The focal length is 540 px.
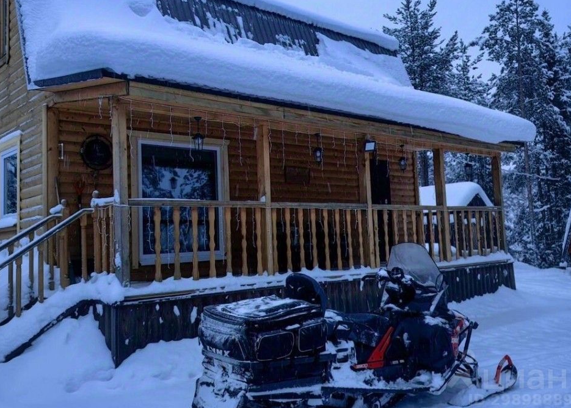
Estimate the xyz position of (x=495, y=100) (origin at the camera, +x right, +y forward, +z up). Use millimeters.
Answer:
(10056, 25983, 4977)

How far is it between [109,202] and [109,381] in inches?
78.7

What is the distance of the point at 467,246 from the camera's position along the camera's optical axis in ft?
35.6

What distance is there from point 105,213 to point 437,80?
2253 centimetres

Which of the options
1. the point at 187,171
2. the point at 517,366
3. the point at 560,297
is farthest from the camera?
the point at 560,297

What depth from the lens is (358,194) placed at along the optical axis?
11.8 metres

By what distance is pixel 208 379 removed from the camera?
12.7 ft

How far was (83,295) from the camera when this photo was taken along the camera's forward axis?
20.6ft

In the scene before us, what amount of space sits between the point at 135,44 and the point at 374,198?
753cm

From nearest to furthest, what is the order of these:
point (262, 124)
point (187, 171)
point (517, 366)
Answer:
point (517, 366) < point (262, 124) < point (187, 171)

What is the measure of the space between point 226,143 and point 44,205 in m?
3.15

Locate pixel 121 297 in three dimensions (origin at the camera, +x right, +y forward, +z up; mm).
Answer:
(-1746, 5824, -1001)

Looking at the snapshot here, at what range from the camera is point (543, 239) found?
24.2 metres

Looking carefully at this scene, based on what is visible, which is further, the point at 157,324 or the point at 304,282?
the point at 157,324

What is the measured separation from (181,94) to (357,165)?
6276mm

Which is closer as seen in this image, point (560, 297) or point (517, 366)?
point (517, 366)

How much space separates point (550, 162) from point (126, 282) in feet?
76.0

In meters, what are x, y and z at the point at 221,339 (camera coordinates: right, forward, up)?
(-0.44, 3.76, -0.93)

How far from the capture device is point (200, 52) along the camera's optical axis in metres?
6.42

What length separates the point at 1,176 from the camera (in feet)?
30.7

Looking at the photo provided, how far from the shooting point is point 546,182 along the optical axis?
2510 cm

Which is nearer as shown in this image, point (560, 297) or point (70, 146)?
point (70, 146)

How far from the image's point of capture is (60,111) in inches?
304
